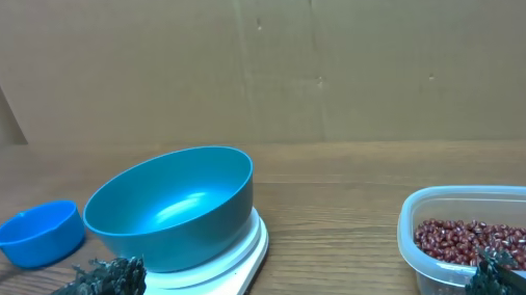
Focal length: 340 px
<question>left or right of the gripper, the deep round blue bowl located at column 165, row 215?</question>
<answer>left</answer>
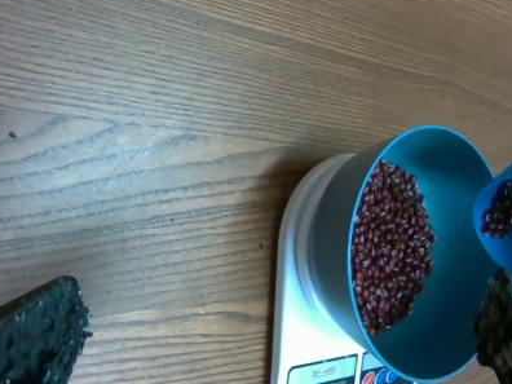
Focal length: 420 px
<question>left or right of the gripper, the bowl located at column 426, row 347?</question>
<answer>right</answer>
